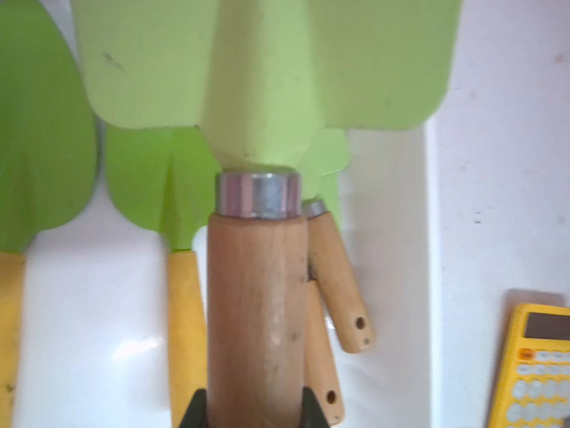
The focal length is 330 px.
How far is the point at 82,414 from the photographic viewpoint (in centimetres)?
16.6

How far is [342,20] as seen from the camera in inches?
2.65

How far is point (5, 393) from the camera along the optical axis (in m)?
0.130

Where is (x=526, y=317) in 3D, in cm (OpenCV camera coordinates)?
(19.5, 8.0, 29.5)

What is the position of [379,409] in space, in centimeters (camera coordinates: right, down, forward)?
(5.7, 11.2, 20.9)

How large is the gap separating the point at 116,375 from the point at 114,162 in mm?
110

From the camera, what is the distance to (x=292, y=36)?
0.066 metres

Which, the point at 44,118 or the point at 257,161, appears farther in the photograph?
the point at 44,118

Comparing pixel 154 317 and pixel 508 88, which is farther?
pixel 508 88

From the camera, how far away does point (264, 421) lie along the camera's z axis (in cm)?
7.1

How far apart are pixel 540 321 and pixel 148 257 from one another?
0.319m

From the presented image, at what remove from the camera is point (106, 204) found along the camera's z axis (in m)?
0.167

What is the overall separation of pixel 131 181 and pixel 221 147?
12.1 cm

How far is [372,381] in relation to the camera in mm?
213

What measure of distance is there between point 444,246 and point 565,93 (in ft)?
0.596

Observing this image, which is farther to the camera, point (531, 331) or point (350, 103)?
point (531, 331)

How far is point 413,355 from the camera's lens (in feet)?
0.612

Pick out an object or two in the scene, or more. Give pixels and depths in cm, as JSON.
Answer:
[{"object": "pale green shovel", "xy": [265, 59], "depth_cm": 6.4}]
